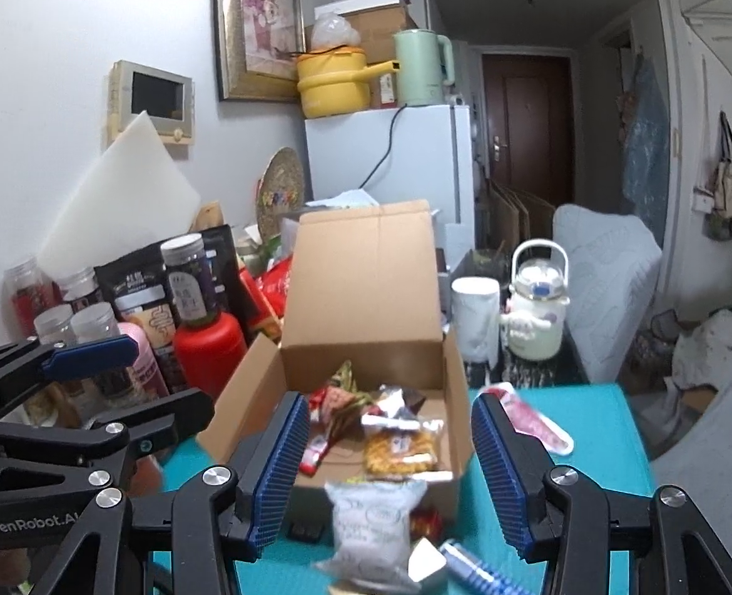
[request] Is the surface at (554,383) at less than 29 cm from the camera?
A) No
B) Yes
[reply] A) No
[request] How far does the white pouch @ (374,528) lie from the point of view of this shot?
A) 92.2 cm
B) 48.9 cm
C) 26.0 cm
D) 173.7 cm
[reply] C) 26.0 cm
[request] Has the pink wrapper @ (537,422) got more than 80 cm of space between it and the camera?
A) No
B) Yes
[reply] A) No
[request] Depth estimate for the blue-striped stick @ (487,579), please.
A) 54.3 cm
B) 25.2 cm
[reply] B) 25.2 cm
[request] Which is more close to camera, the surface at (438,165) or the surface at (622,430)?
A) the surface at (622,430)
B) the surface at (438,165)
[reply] A) the surface at (622,430)
